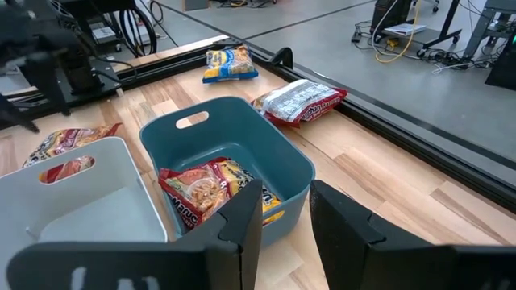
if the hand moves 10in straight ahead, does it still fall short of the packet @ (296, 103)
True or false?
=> True.
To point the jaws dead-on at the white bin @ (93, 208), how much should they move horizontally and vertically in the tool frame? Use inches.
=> Left: 9.1in; down: 5.5in.
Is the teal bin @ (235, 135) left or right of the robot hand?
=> Left.
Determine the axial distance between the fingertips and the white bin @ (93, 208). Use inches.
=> Approx. 7.7in.
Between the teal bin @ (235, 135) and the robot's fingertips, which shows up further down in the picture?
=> The robot's fingertips.
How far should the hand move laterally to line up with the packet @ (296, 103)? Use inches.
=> Right: 1.7in.
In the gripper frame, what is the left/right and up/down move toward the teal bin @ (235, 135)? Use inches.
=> Left: 2.1in; down: 2.8in.
